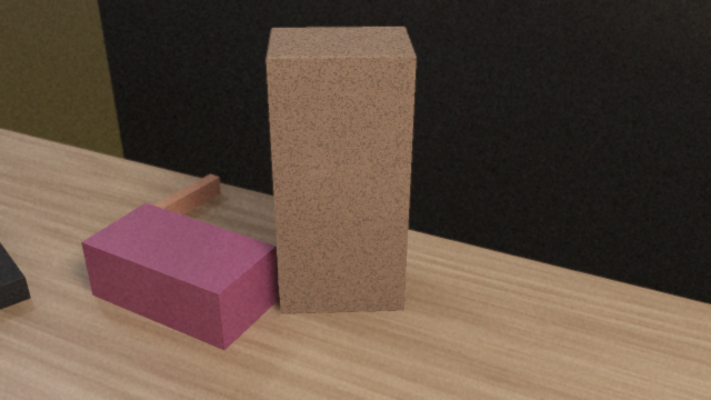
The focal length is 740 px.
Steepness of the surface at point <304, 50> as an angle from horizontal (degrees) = 0
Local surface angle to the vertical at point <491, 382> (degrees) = 90
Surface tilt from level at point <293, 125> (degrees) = 90
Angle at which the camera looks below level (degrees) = 30
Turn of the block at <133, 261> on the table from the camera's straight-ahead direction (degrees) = 61
